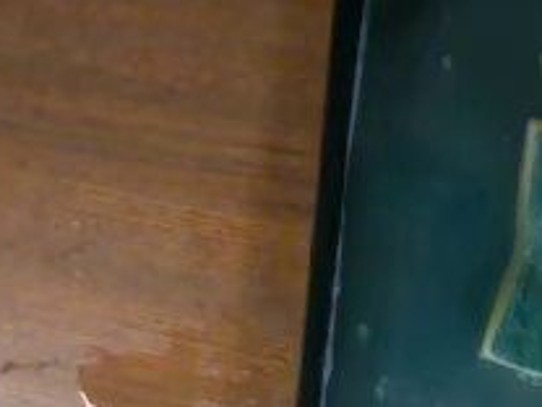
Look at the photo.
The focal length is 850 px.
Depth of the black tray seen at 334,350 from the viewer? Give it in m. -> 0.335 m
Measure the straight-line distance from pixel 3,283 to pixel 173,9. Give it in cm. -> 13.3 cm
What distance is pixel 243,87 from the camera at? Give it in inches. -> 13.8 in
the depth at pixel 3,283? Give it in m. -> 0.372 m
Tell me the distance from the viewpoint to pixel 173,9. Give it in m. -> 0.358 m
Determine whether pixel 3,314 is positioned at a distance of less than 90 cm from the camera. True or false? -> true
